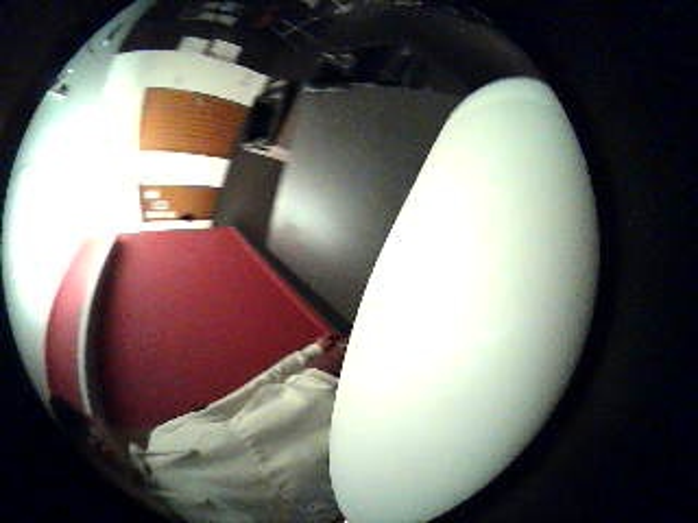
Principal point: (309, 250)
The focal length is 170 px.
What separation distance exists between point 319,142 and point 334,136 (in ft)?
0.198

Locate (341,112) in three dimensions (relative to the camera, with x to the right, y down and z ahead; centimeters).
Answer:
(9.7, -42.7, 42.2)

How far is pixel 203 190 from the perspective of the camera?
147.76 inches

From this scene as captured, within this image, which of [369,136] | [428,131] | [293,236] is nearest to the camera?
[428,131]

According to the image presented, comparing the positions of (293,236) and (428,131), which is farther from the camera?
(293,236)

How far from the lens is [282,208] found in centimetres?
64.2

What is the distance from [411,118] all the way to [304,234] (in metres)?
0.461

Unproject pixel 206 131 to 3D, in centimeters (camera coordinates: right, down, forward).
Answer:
(-222.6, -255.4, 275.6)

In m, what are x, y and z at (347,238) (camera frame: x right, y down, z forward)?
(0.105, -0.032, 0.457)

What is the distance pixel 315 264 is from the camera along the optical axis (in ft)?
1.797

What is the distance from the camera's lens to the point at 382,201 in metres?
0.379

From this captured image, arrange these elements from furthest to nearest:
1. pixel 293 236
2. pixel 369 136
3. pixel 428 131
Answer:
1. pixel 293 236
2. pixel 369 136
3. pixel 428 131

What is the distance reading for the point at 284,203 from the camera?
63.1cm

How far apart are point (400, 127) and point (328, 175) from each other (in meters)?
0.243

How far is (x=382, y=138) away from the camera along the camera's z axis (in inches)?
13.97

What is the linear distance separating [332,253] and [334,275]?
65mm

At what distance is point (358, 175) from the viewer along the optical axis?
1.361 feet

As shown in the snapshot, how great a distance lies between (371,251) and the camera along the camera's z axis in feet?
1.345

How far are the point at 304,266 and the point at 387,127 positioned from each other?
49.1 centimetres

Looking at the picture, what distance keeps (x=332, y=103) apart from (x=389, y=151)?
0.932 ft

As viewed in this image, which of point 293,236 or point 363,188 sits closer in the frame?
point 363,188

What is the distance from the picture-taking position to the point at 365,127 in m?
0.380

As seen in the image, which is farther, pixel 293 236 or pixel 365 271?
pixel 293 236
